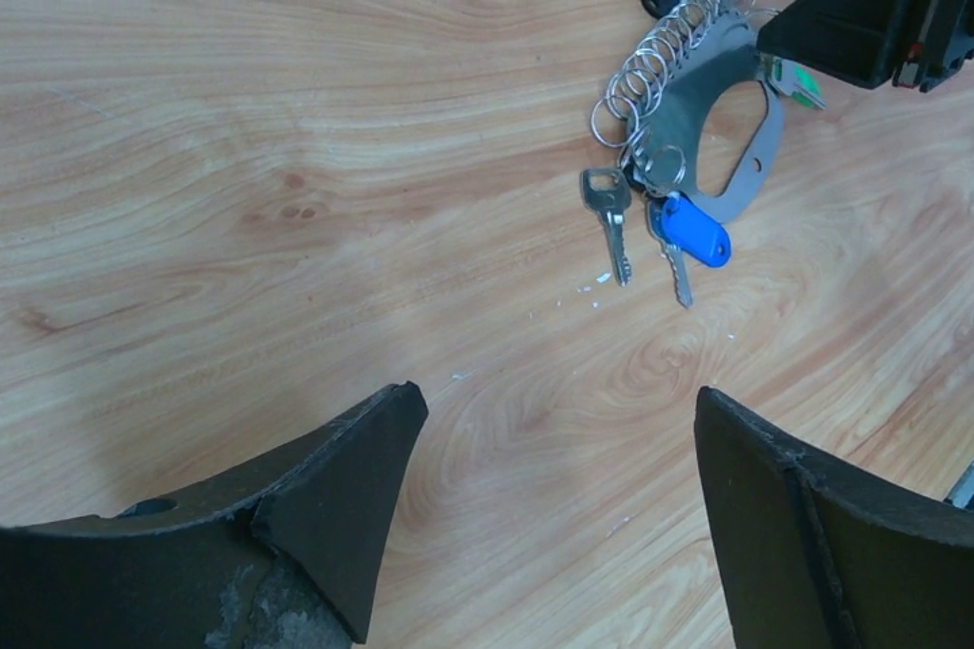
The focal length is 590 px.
- how far do the fingers have to go forward to get to the plain silver key near 670,249
Tell me briefly.
- 123 millimeters in the pointing direction.
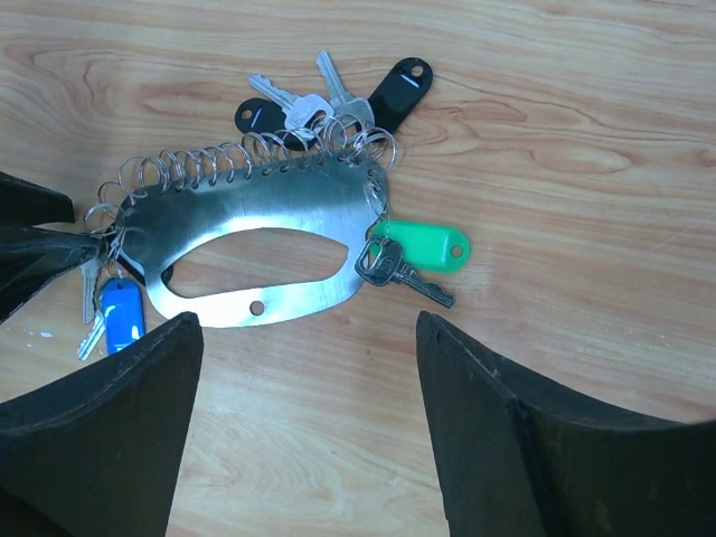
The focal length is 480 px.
- how far do the fingers have to go forward to get to the blue key near 121,299
Tell me briefly.
- 75 millimeters in the pointing direction.
